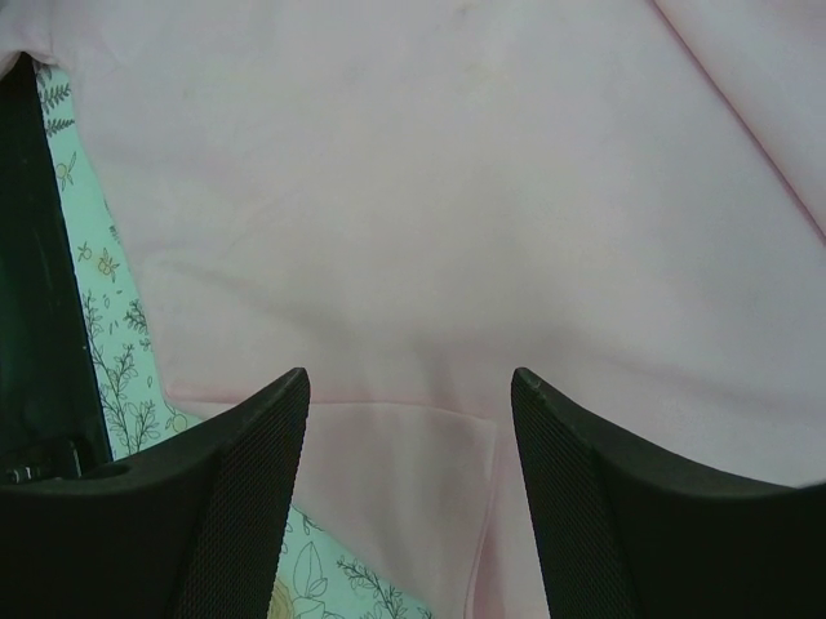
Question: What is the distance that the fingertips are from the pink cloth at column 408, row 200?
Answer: It's 10 centimeters.

